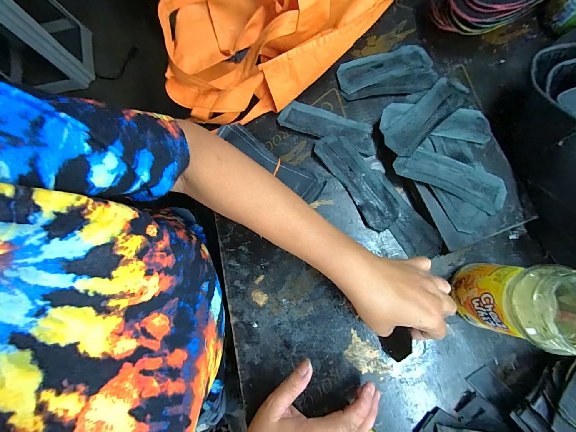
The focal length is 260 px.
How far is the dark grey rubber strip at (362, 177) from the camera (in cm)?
36.6
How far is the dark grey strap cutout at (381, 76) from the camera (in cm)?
39.7
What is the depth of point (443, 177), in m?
0.340
